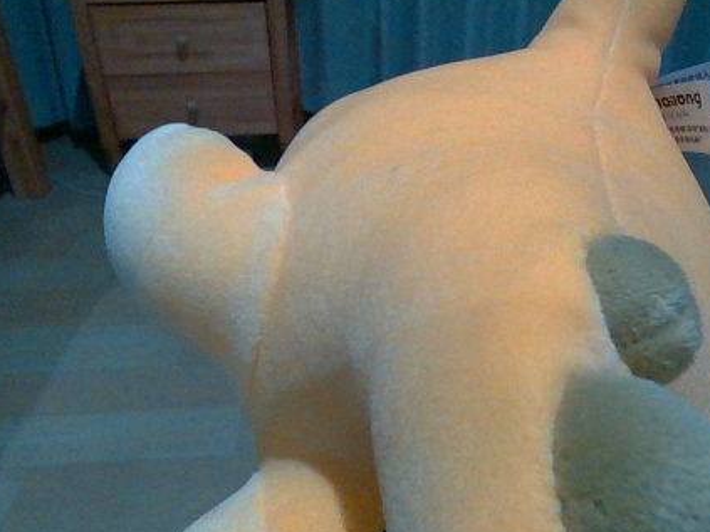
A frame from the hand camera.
[request] Report the depth difference of the spot at pixel (x=302, y=489) with respect to the plush near (x=462, y=318). (in mm) Roughly is fine.
[reply] The spot at pixel (x=302, y=489) sits deeper in the scene than the plush near (x=462, y=318), by 47 mm.
[request] Next, the distance between the spot at pixel (x=349, y=292) and the plush near (x=462, y=318). (in mm) Roughly is fine.
[reply] Going straight from the spot at pixel (x=349, y=292) to the plush near (x=462, y=318) covers 30 mm.
[request] What is the Euclidean distance between the spot at pixel (x=302, y=489) and the spot at pixel (x=442, y=448), in mm? Roughly is fine.
[reply] Measured point to point, the spot at pixel (x=302, y=489) and the spot at pixel (x=442, y=448) are 60 mm apart.
[request] Identify the one closer to the camera: the spot at pixel (x=349, y=292) or the spot at pixel (x=200, y=277).
[reply] The spot at pixel (x=349, y=292) and the spot at pixel (x=200, y=277) differ in depth, and the closer of them is the spot at pixel (x=349, y=292).
[request] distance camera the spot at pixel (x=88, y=19)
(in mm) Roughly is fine.
[reply] The spot at pixel (x=88, y=19) lies at roughly 1589 mm from the camera.
